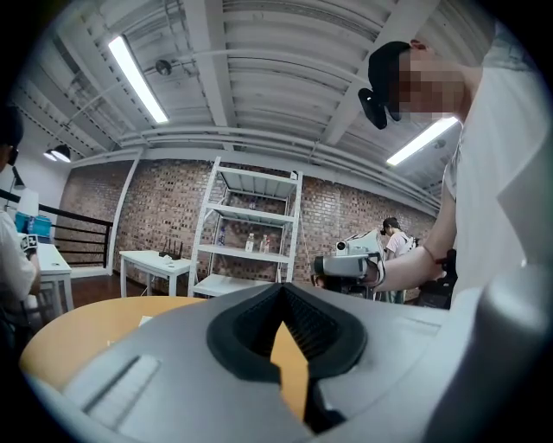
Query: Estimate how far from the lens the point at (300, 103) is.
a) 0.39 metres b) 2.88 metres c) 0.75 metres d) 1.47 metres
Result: d
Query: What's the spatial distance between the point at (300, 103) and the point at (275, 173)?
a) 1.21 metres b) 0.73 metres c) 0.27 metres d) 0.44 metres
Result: a
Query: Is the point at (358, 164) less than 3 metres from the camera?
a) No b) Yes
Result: b
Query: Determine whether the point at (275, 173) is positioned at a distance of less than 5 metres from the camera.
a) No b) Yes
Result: b
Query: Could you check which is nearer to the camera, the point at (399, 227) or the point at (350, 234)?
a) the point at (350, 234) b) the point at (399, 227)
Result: b
